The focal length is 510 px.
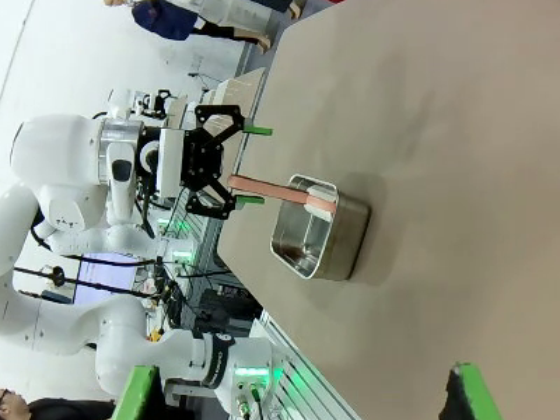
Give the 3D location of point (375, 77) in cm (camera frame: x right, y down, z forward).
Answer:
(13.9, -19.7, 72.6)

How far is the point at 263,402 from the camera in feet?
3.580

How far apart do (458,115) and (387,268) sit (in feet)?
0.636

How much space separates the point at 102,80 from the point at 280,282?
165.25 inches

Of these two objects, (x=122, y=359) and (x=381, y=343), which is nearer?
(x=381, y=343)

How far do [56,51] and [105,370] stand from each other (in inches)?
161.34

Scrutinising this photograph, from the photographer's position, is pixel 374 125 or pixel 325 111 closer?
pixel 374 125

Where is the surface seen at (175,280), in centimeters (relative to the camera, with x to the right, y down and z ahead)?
(-48.0, 31.8, 227.9)

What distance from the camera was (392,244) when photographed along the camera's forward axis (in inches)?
23.03

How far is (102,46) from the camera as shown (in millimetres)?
4396

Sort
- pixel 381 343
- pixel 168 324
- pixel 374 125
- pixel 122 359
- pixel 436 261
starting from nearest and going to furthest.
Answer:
1. pixel 436 261
2. pixel 381 343
3. pixel 374 125
4. pixel 122 359
5. pixel 168 324

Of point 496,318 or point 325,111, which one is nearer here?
point 496,318

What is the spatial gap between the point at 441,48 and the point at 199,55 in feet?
15.015

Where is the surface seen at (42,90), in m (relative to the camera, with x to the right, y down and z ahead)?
(-2.195, -1.123, 4.273)

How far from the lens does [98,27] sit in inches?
170.74

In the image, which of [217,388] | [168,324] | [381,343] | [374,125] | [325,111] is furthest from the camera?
[168,324]

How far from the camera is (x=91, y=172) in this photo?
618mm

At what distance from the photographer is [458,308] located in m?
0.454

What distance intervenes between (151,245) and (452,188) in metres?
1.864

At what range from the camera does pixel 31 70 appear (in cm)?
419.5

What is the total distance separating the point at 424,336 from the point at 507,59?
30.0 centimetres

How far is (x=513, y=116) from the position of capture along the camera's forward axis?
1.474 feet

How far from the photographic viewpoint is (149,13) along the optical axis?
3.621 meters
